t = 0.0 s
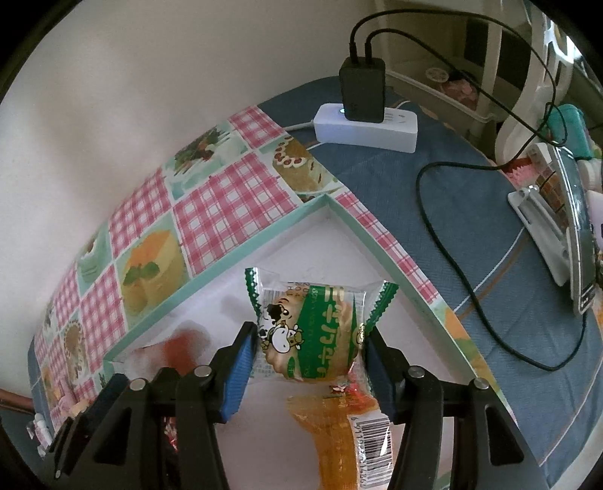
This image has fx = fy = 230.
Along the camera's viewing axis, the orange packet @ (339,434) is 10 centimetres out.
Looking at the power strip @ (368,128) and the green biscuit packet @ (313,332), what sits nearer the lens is the green biscuit packet.
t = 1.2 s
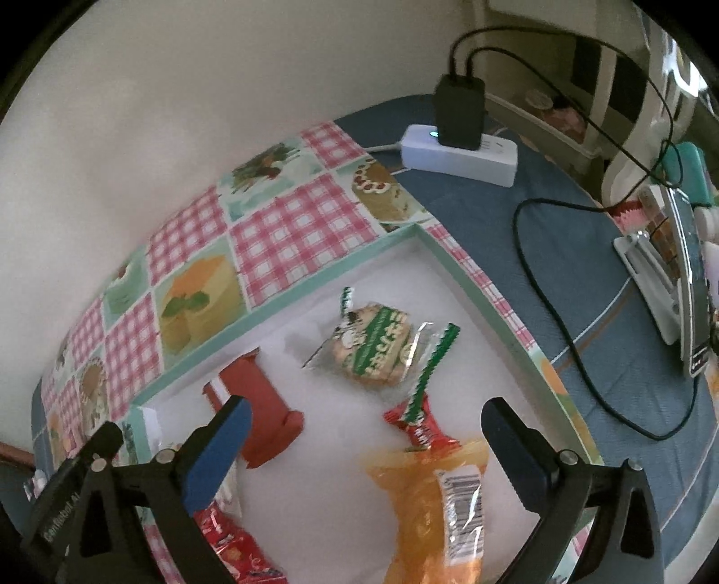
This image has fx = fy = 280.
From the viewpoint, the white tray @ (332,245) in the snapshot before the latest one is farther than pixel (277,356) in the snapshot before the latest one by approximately 8 centimetres.
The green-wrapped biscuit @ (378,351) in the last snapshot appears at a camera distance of 16 centimetres.
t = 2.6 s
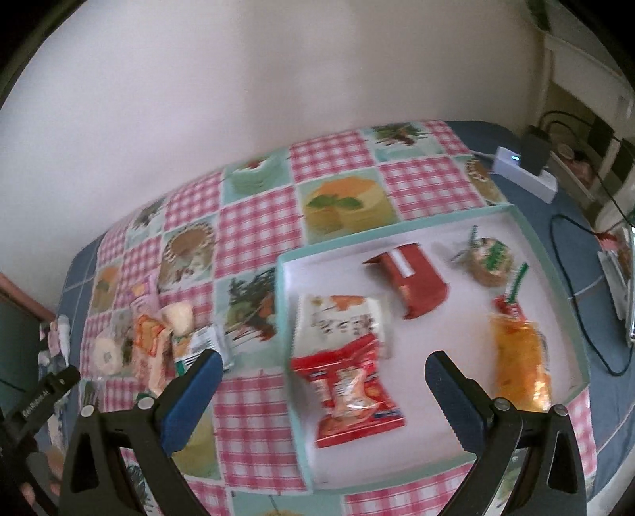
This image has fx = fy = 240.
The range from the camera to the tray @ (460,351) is 19 centimetres.
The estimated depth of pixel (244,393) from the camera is 21 centimetres.
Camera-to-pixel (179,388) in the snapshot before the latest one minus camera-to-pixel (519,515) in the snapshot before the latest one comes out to 7 centimetres.
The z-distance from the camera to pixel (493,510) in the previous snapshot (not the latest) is 12 centimetres.
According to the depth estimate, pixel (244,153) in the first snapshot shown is 25 centimetres from the camera.
